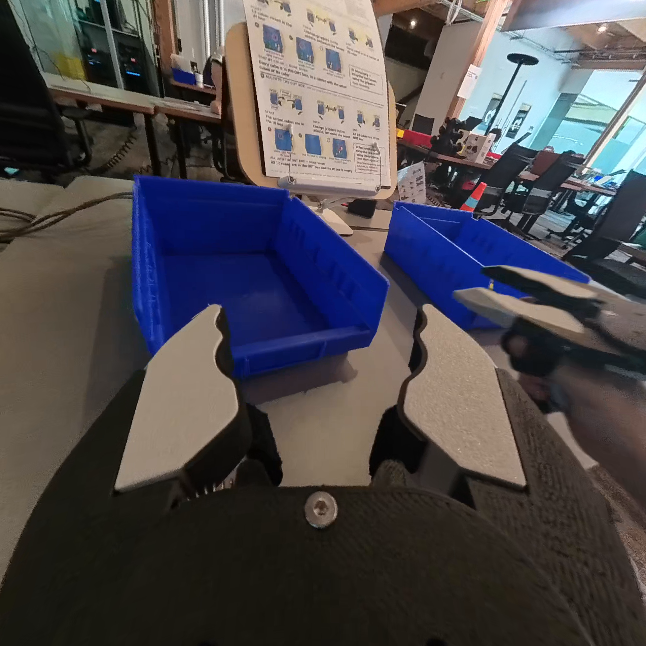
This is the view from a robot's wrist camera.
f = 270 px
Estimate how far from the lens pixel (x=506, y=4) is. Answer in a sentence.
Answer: It's roughly 412 cm from the lens.
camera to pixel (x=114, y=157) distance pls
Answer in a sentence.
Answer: Pixel (x=114, y=157) sits about 197 cm away.
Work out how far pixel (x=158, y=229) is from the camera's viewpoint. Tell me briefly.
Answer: Depth: 39 cm.
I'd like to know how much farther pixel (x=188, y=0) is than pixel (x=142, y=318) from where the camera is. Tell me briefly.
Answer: 415 cm farther.
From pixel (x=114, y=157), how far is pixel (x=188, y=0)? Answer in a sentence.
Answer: It's about 464 cm.
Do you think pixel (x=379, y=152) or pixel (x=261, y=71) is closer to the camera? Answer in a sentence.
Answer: Pixel (x=261, y=71) is in front.
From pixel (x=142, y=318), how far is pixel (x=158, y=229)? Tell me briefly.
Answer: Somewhere around 28 cm.
